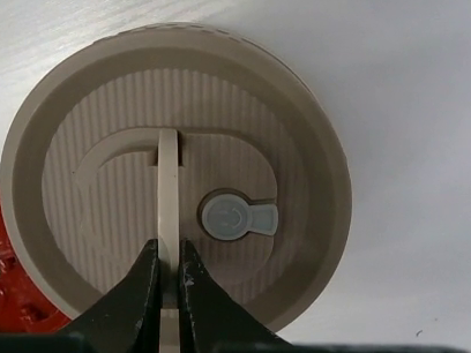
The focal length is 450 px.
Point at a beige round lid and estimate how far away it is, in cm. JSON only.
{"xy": [264, 183], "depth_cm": 14.4}
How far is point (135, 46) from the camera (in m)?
0.137
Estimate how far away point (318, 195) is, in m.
0.145
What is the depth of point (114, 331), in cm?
7.8
